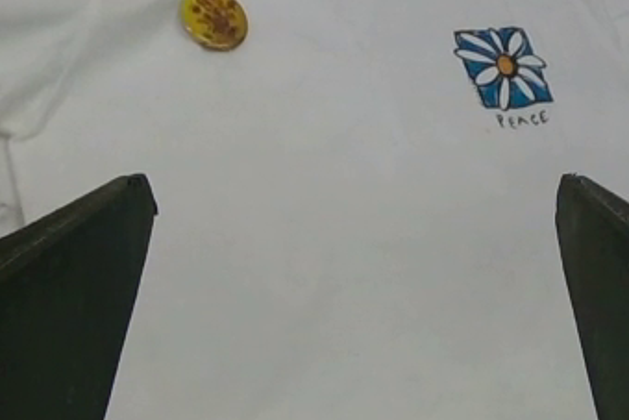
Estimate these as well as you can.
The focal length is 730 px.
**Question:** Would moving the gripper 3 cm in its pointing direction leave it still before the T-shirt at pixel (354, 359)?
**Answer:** Yes.

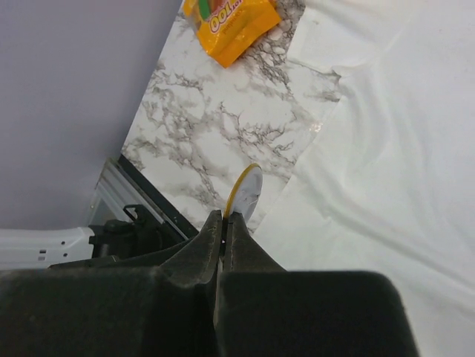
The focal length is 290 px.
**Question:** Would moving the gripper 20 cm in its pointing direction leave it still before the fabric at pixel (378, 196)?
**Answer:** No.

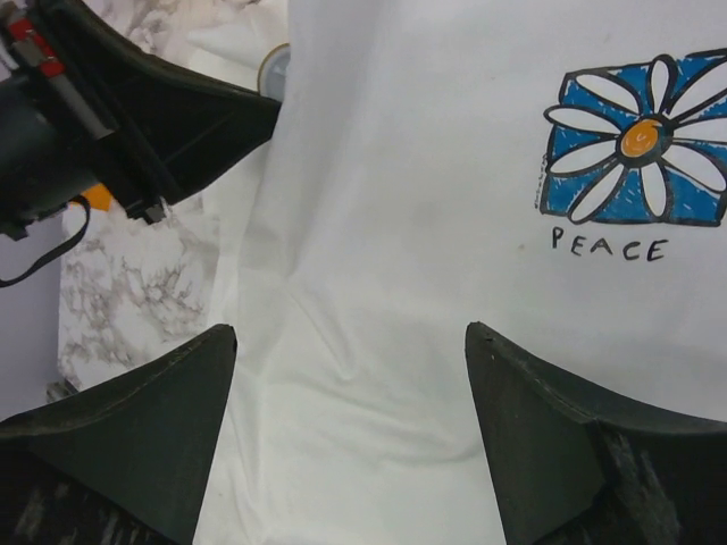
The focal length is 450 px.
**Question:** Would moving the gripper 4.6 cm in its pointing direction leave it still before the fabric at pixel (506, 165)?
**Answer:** Yes.

